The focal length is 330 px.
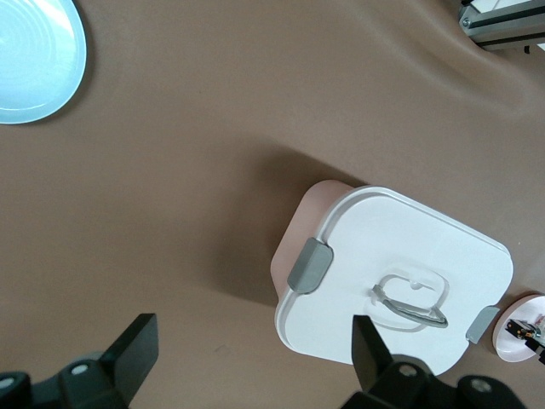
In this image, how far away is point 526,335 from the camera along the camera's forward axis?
29.63 inches

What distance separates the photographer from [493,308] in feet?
1.600

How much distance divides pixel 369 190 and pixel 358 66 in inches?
8.30

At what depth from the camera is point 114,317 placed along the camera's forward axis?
1.667 ft

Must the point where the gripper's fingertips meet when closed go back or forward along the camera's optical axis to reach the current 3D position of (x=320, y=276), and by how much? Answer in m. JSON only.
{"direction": "forward", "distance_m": 0.221}

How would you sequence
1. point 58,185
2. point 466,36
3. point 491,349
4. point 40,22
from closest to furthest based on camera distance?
point 40,22 → point 58,185 → point 466,36 → point 491,349

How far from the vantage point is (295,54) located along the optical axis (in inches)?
17.65

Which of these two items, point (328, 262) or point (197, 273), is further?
point (197, 273)

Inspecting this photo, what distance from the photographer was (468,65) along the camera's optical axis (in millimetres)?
509

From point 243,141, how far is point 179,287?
24.8cm

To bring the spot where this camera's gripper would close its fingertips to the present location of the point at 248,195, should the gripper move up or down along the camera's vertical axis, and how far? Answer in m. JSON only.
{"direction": "up", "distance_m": 0.081}

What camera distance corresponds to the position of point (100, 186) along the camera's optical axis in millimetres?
441

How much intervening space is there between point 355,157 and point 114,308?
0.441 metres

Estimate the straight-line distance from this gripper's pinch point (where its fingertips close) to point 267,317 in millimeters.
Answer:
437

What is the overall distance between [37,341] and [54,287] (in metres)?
0.095

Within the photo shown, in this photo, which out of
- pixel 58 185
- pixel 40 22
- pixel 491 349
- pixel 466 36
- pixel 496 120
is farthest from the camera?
pixel 491 349

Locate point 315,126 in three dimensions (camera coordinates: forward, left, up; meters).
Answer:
(0.488, -0.060, 0.121)

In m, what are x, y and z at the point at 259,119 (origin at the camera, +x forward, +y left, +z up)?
(0.465, 0.022, 0.124)

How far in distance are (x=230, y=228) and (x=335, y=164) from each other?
19.1cm

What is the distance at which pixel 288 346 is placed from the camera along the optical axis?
0.419 meters

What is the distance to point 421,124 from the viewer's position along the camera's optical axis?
20.91 inches

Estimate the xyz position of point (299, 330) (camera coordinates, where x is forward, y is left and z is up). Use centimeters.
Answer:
(40.8, -3.0, -15.1)

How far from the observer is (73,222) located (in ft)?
1.467

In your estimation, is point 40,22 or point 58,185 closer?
point 40,22

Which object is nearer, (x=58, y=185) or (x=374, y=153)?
(x=58, y=185)

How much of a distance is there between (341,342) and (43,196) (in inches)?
17.14

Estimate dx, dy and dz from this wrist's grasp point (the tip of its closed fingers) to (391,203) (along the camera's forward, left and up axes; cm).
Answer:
(21.5, -14.4, 6.8)
